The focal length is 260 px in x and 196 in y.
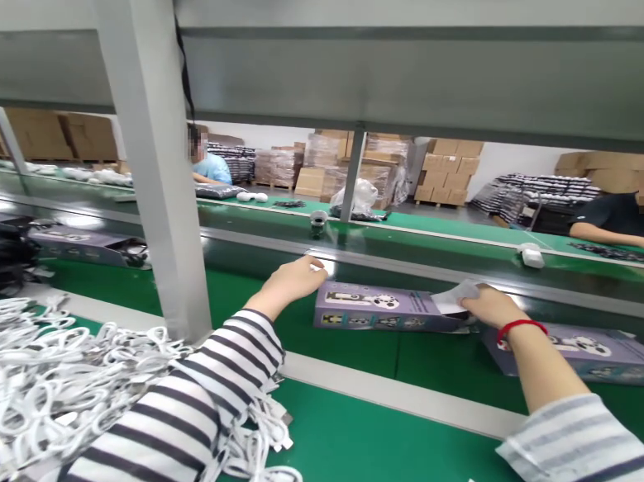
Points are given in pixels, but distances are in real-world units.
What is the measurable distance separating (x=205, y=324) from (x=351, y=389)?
0.728 ft

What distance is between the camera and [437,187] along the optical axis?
5.165 metres

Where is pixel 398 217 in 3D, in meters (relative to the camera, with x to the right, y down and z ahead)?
(0.369, -0.149, 1.205)

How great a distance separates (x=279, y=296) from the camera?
309 mm

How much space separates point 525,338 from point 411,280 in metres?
0.602

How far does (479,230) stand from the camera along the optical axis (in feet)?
3.592

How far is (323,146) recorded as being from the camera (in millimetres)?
5584

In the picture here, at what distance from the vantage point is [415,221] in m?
1.144

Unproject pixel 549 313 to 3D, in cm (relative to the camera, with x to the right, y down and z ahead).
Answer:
(50.5, 21.2, 52.9)

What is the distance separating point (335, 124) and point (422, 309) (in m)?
0.898

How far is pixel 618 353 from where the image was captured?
31.4 centimetres

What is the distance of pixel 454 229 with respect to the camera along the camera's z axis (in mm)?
1080

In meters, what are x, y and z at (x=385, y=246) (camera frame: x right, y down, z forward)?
(0.245, 0.029, 0.959)

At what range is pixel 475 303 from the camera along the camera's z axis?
34.4 centimetres

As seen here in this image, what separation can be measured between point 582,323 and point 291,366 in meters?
0.635

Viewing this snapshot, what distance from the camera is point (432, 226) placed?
108.8cm
